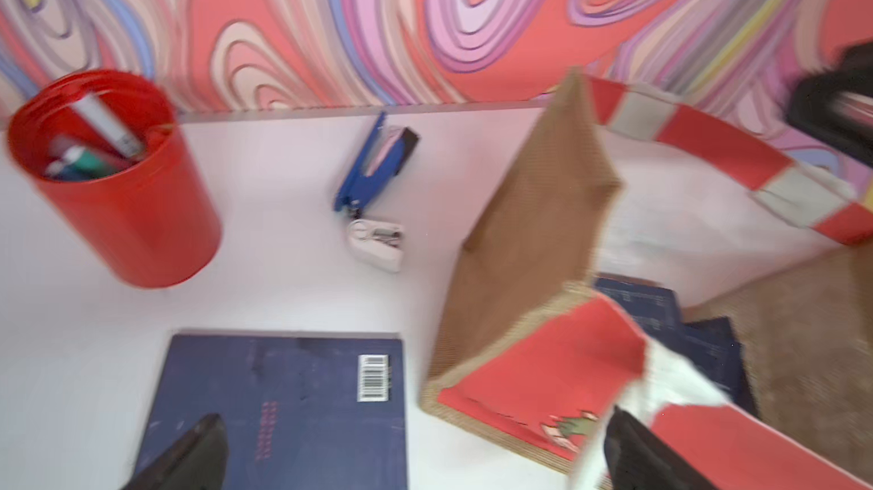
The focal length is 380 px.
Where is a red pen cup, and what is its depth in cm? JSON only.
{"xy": [141, 214], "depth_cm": 28.6}
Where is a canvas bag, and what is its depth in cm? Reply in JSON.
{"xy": [852, 390], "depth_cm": 25.0}
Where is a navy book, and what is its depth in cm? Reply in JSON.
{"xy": [308, 397], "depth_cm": 33.8}
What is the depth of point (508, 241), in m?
0.317
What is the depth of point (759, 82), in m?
0.622
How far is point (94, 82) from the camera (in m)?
0.299
